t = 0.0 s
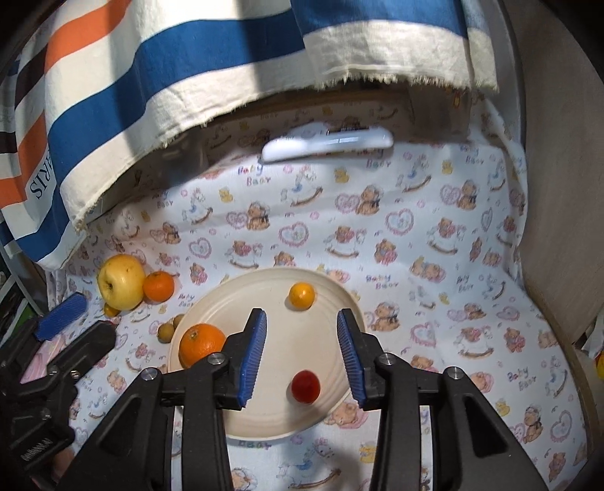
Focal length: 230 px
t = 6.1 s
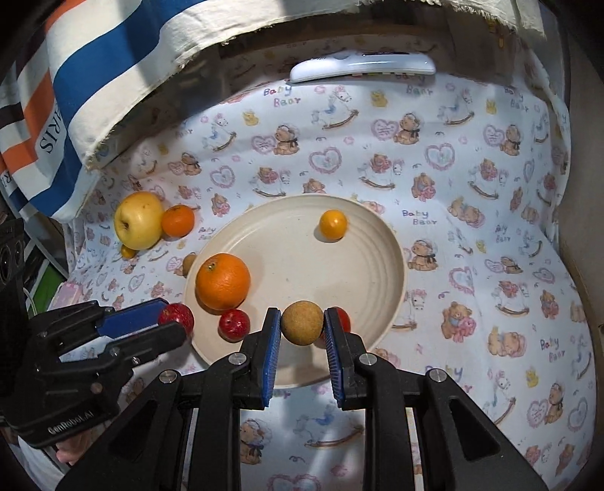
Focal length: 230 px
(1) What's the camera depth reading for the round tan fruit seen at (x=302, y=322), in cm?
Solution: 10.9
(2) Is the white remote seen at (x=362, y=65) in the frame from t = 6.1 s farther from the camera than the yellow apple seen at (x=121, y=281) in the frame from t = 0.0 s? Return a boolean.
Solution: false
